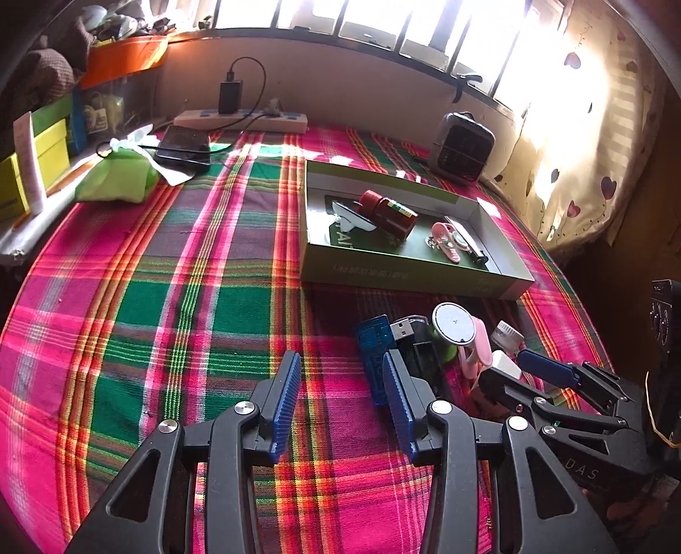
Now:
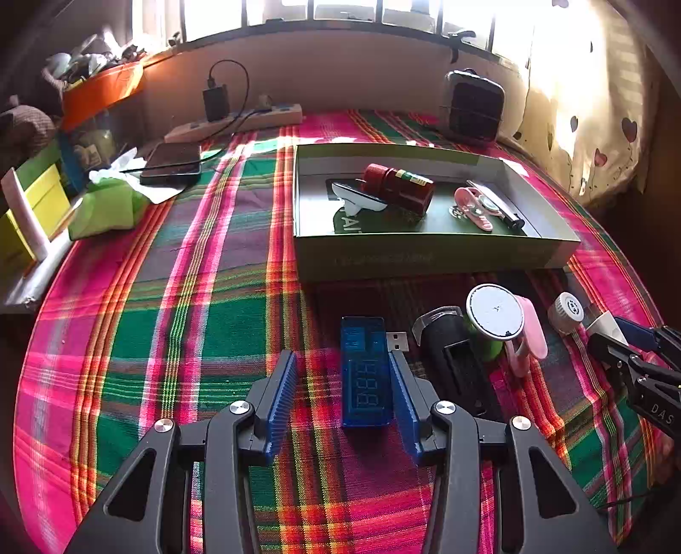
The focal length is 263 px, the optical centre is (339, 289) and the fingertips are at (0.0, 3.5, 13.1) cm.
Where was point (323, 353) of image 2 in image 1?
[317, 339]
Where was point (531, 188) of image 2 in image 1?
[499, 230]
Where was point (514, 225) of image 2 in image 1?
[478, 260]
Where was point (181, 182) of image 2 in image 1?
[190, 169]
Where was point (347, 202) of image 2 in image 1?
[343, 219]
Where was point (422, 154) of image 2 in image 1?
[409, 187]
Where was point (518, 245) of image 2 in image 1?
[479, 277]
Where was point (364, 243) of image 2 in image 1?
[357, 257]
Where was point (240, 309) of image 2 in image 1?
[248, 294]
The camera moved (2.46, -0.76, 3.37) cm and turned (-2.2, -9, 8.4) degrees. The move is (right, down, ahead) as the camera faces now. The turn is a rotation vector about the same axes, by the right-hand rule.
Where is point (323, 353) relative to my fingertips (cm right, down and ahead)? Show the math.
Match in image 1: (317, 339)
Lens distortion: small
Without the rotation = (317, 339) rotated by (2.2, 9, -8.4) degrees = (365, 328)
Disparity in x = 365 - 323 = 42 px
Pixels from centre = 365 - 339 = 26 px
Depth = (focal length * move right - pixels from centre * move ahead) / disparity = (263 * 2.46 - 26 * 3.37) / 42 = (646.98 - 87.62) / 42 = 559.36 / 42 = 13.3 cm
Right of the camera = (x - centre x) * depth / focal length = (323 - 339) * 13.3 / 263 = -0.8 cm
Down from the camera = (y - centre y) * depth / focal length = (353 - 289) * 13.3 / 263 = 3.2 cm
Offset = (right, down, depth) - fingertips = (-0.8, 3.2, 13.3) - (0.0, 3.5, 13.1) = (-0.8, -0.3, 0.2) cm
If I closed now, would that point be between the fingertips? yes
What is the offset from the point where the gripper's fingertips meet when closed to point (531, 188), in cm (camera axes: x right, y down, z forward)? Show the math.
Match in image 1: (499, 230)
Lens distortion: too large to triangulate
Depth: about 21.0 cm
Right of the camera: about 20.4 cm
Down from the camera: about -10.8 cm
Offset = (right, down, depth) - fingertips = (20.4, -10.8, 21.0) - (0.0, 3.5, 13.1) = (20.4, -14.3, 7.9) cm
If I closed now, would that point be between the fingertips? no
